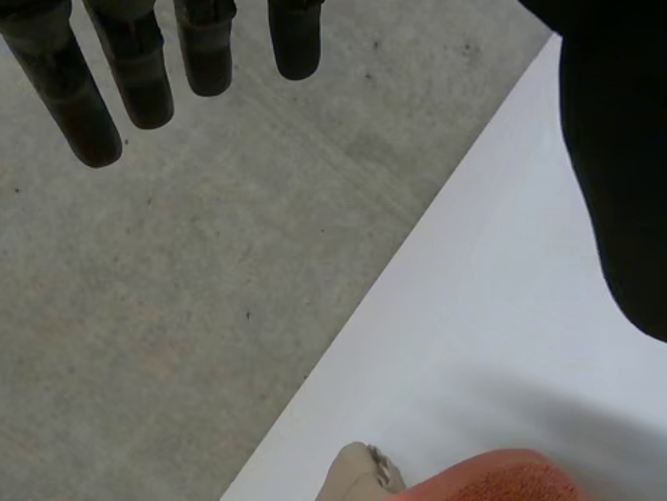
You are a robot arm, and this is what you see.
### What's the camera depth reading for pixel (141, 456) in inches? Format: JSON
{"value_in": 23.4}

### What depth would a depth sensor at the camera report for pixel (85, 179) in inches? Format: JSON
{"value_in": 22.8}

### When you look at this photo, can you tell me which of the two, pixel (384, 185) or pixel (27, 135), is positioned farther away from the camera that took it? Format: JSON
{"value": "pixel (384, 185)"}

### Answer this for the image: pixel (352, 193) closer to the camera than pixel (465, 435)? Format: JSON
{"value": false}

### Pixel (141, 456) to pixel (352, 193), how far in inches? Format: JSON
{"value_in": 15.1}

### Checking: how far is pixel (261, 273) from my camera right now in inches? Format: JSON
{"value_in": 24.8}

